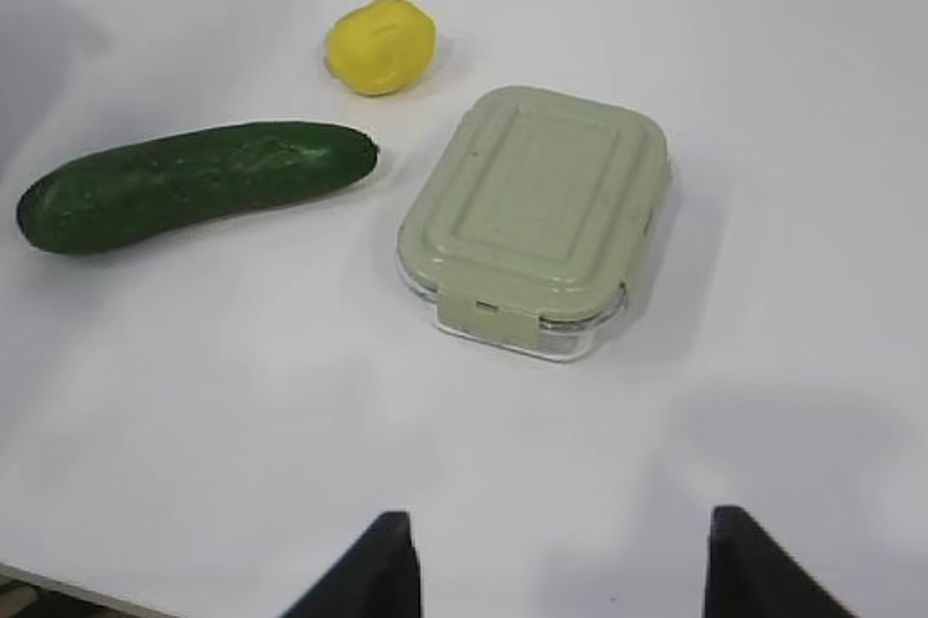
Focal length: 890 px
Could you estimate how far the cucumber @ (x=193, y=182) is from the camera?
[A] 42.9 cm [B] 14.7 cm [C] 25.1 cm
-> A
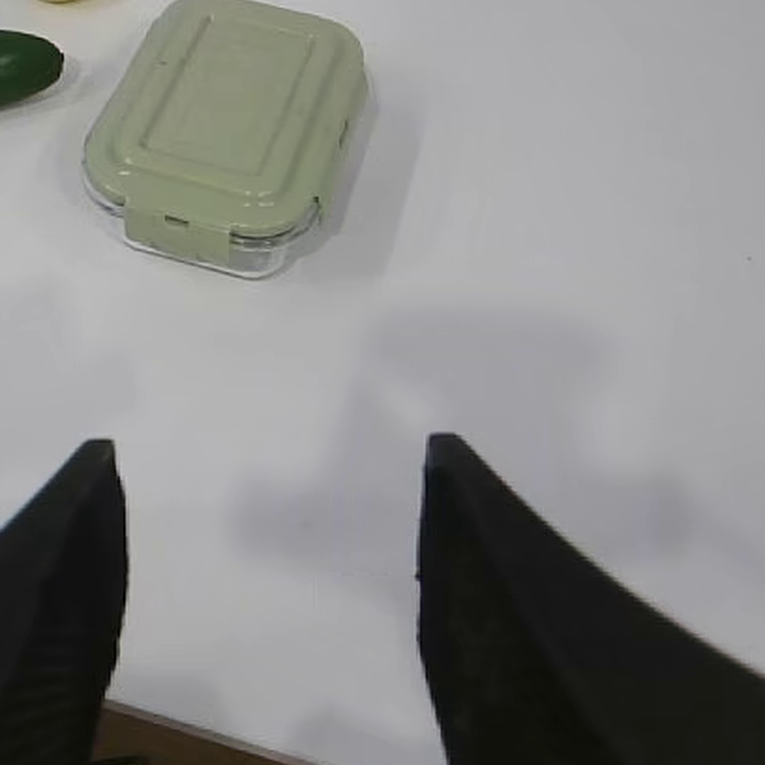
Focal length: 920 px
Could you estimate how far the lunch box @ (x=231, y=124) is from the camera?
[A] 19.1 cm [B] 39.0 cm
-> B
